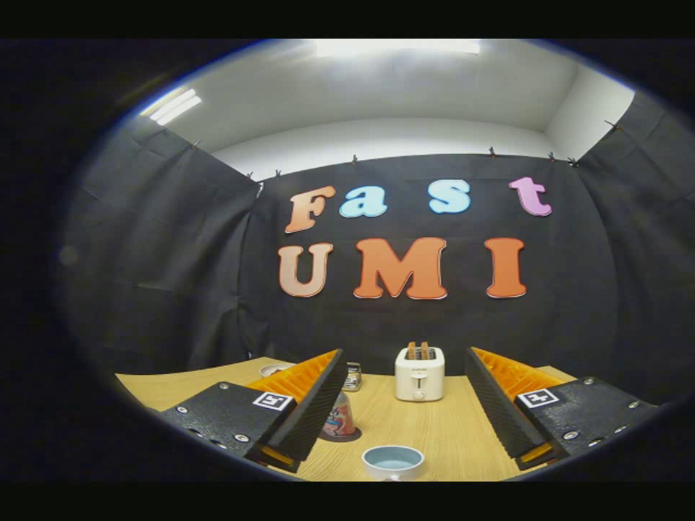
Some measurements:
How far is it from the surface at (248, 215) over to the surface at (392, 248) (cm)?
Approximately 106.6 centimetres.
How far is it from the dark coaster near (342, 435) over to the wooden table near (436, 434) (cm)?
Approximately 21.7 centimetres.
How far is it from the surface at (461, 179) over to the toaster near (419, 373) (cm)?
Approximately 100.5 centimetres.
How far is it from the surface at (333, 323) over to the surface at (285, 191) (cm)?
Approximately 99.3 centimetres.
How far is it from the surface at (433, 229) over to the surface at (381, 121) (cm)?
Approximately 137.8 centimetres.
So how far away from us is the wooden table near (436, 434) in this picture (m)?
Approximately 0.369 metres.
